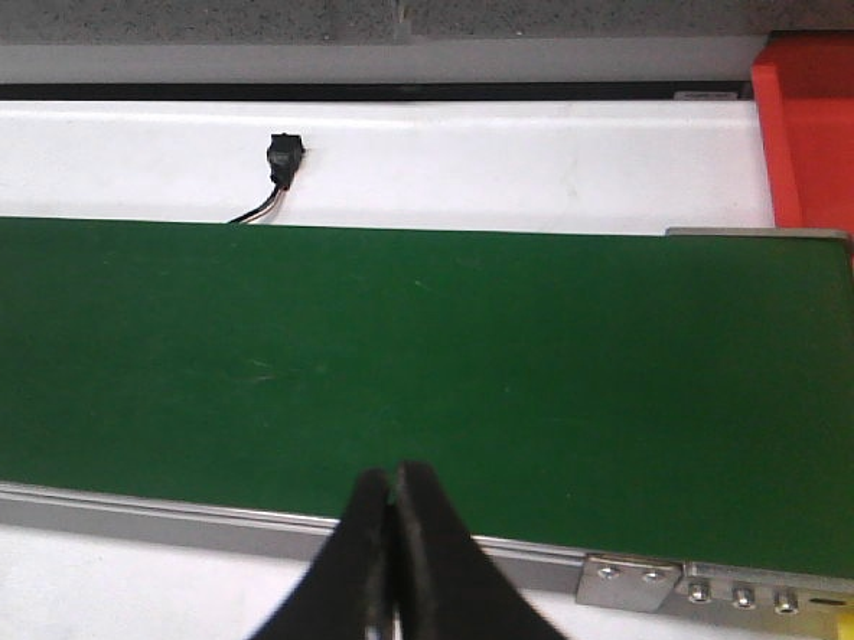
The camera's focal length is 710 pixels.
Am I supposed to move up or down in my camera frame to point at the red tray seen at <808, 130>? Shift up.
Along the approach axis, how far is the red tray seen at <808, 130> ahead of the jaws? The red tray seen at <808, 130>: 35.6 centimeters.
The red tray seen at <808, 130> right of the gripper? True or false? true
